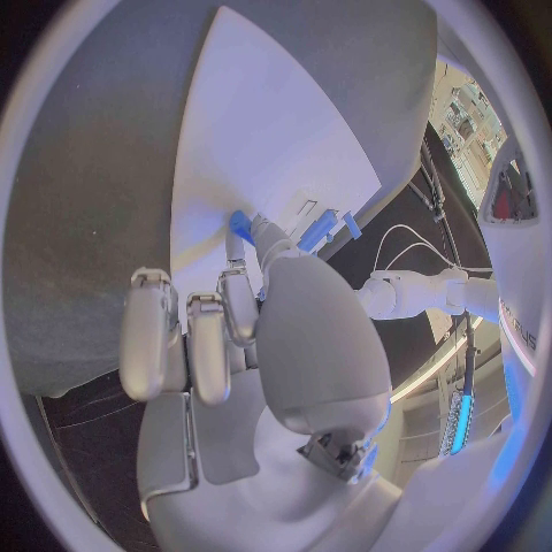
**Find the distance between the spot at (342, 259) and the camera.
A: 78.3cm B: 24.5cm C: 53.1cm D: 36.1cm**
A: 78.3cm

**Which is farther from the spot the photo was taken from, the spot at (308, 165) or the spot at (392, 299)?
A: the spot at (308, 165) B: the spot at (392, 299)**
B: the spot at (392, 299)

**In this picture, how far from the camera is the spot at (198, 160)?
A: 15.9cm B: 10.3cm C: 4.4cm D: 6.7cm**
D: 6.7cm

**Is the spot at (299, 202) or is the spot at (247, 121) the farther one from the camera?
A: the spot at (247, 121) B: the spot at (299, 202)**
B: the spot at (299, 202)

